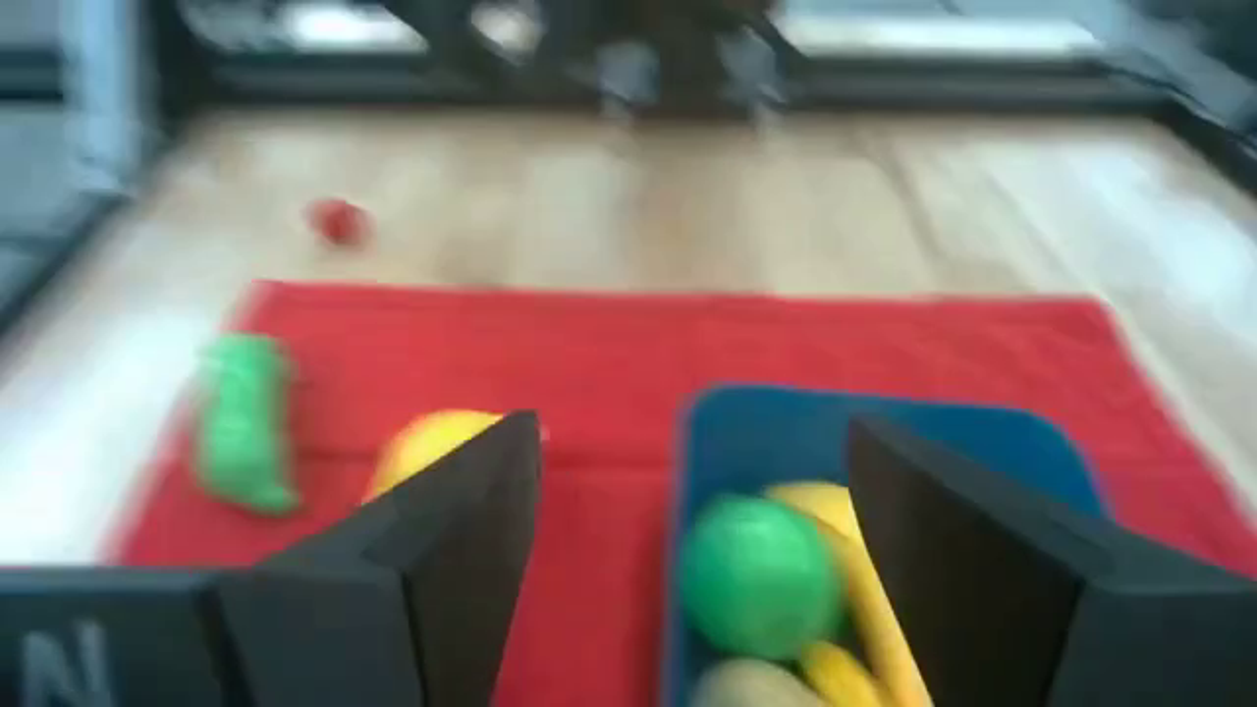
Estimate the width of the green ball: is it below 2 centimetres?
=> No.
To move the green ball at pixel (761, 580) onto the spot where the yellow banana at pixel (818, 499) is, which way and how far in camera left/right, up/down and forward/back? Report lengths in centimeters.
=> 2.6 centimetres right / 1.7 centimetres up / 3.1 centimetres forward.
